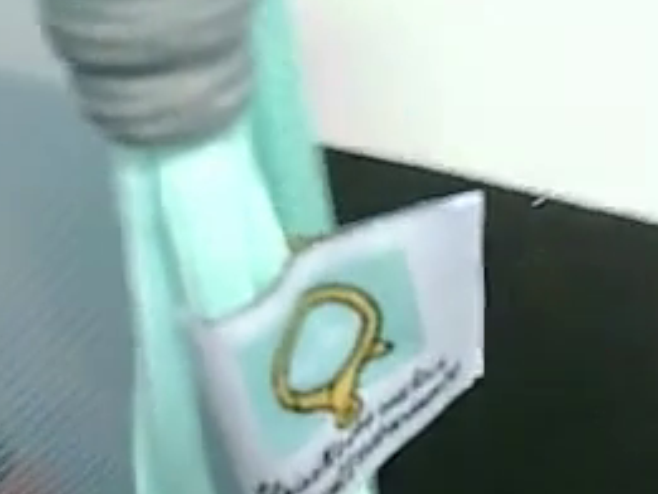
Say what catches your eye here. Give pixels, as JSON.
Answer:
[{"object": "small tag", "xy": [336, 376]}]

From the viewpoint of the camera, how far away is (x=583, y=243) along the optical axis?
34.3 cm

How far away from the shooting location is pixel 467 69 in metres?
0.341

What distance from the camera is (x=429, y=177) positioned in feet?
1.185

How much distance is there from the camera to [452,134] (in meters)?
0.354

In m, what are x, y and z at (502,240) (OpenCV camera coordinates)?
(0.053, -0.002, 0.348)

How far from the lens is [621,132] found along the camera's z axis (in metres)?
0.329

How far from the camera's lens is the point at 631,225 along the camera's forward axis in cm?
34.4

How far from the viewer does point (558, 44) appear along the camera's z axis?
0.325 m

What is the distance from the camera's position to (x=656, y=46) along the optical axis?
0.312m

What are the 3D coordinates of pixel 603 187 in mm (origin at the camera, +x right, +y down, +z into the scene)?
(81, -17, 341)

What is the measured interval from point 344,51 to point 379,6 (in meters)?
0.019
